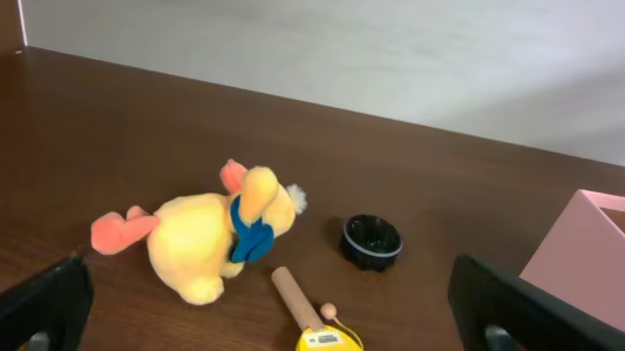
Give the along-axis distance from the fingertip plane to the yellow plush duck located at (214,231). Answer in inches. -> about 5.5 in
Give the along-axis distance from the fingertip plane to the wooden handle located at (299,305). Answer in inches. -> about 4.9 in
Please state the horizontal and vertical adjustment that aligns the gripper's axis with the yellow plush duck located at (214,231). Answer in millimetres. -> 42 mm to the left, 103 mm down
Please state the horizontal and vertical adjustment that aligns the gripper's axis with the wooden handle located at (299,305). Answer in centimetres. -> 1.9 cm to the right, 15.7 cm down
